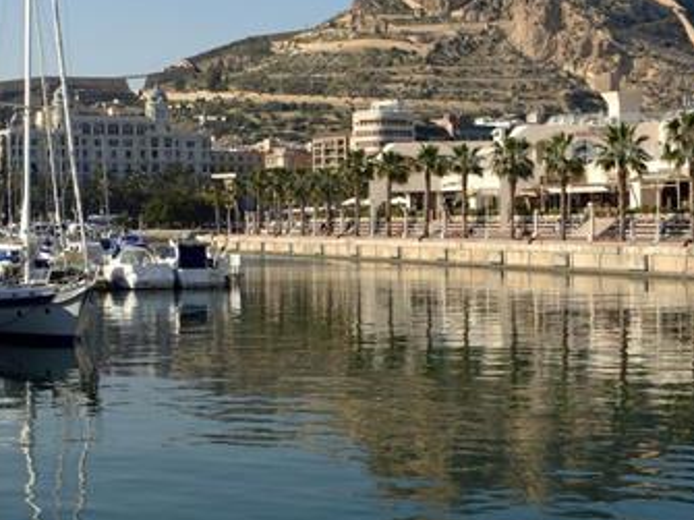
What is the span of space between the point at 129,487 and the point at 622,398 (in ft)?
44.8

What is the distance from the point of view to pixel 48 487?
2389 cm

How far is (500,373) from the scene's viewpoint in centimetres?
3874

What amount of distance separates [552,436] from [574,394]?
6339 millimetres

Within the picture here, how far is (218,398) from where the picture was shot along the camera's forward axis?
3512 cm

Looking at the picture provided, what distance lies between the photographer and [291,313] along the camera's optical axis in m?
64.1

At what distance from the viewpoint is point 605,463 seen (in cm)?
2499

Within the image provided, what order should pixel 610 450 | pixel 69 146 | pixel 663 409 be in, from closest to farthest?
pixel 610 450
pixel 663 409
pixel 69 146

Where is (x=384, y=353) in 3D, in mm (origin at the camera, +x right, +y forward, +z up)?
(1153, 45345, -2816)

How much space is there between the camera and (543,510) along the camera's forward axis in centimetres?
2104

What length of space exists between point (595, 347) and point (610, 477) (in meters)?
22.1

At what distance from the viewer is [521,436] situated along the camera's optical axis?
2803 centimetres

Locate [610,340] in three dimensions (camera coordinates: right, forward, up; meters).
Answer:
(8.43, 47.45, -2.59)

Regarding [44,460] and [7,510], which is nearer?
[7,510]

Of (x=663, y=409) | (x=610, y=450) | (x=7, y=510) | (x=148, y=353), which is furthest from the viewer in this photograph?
(x=148, y=353)

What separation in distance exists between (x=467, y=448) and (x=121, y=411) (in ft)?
31.4

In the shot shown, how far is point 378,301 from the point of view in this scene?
71543mm

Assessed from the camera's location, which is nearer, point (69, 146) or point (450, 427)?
point (450, 427)

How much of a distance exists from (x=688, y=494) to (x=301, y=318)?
40.1m

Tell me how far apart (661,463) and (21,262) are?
33753 millimetres

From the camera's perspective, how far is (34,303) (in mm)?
47201

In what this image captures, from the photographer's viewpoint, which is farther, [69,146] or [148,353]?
[69,146]

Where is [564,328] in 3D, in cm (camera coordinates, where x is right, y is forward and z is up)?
(771, 5249, -242)
